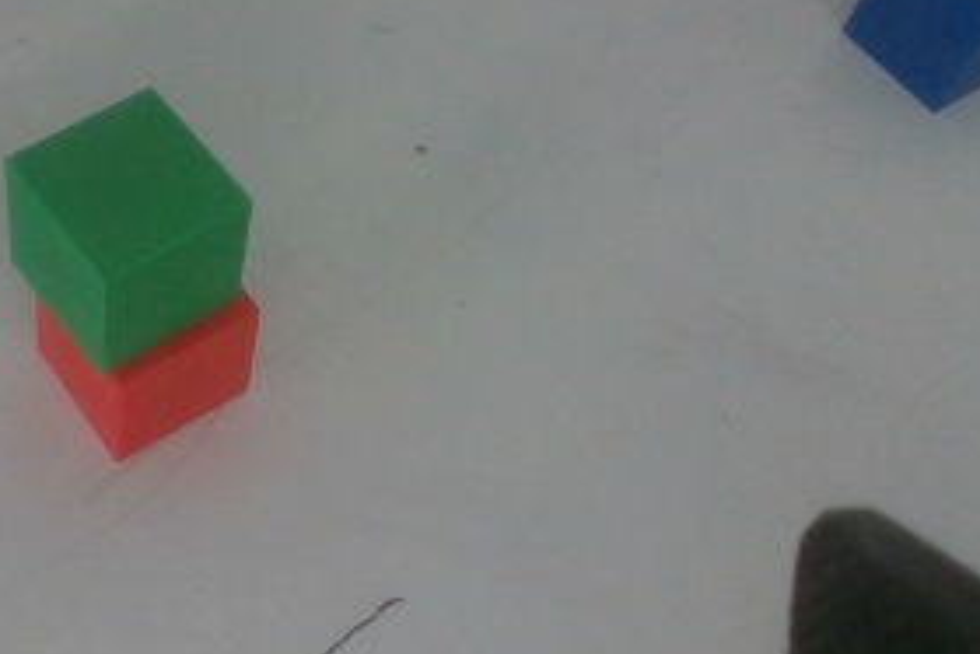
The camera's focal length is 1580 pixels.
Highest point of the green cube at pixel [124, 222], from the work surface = 10 cm
